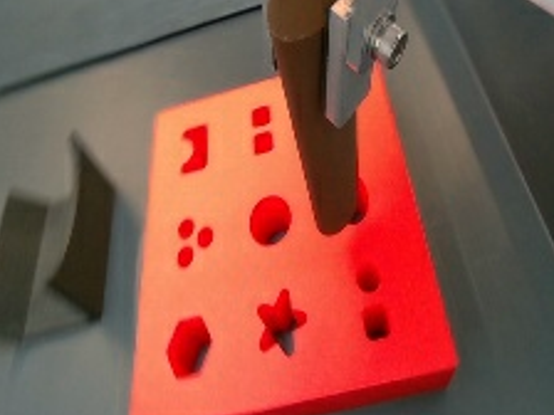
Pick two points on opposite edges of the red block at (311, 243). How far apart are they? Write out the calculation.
Real size ~ 22.6 cm
Opposite edges: (142, 279), (418, 221)
Apparent size = sqrt((418 - 142)**2 + (279 - 221)**2) = 282 px
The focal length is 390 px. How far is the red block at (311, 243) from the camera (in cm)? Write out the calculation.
Distance = focal length * real size / apparent size = 390 * 22.6 / 282 = 31.3 cm
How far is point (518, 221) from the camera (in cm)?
33.3
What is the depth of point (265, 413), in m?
0.27
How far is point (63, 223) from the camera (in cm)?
41.8
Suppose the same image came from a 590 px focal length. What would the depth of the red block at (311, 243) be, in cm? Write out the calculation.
Distance = focal length * real size / apparent size = 590 * 22.6 / 282 = 47.3 cm
